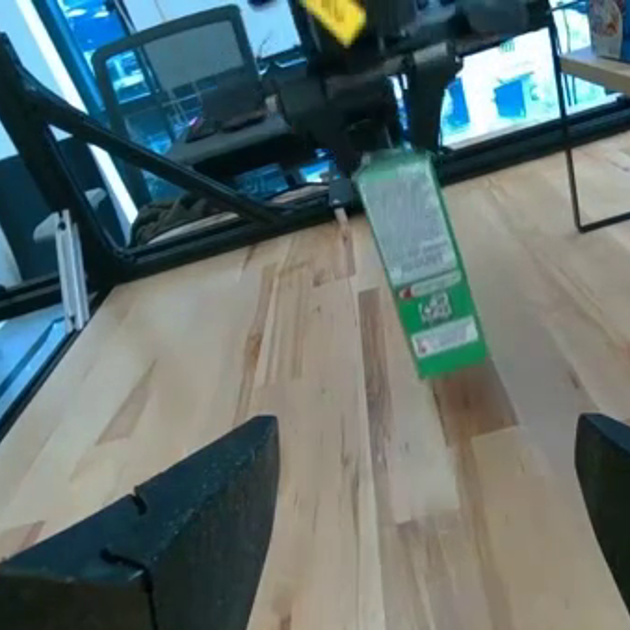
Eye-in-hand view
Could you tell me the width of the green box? 3.8 cm.
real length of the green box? 12.3 cm.
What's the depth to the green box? 30.4 cm.
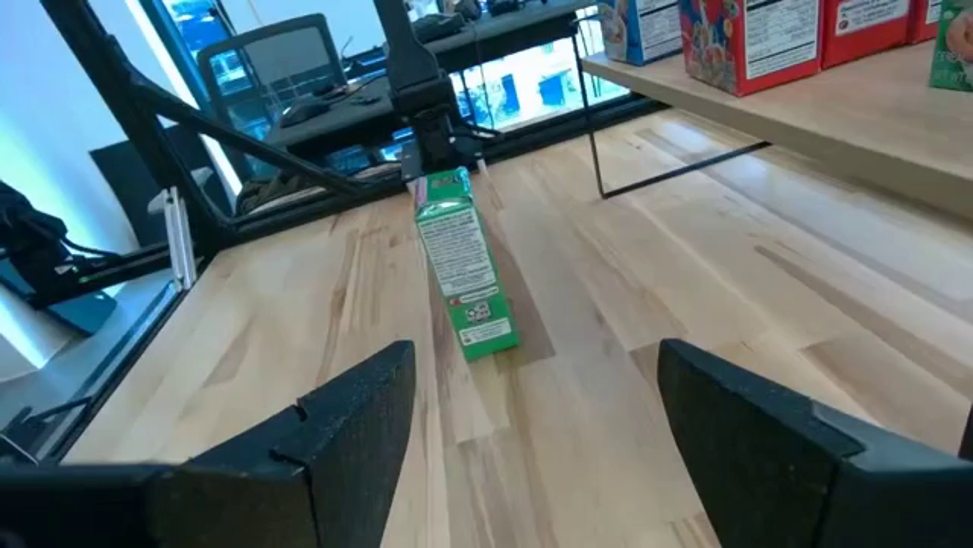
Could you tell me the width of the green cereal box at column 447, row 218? 3.8 cm.
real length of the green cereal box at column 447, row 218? 13.5 cm.
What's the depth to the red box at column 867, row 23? 24.5 cm.
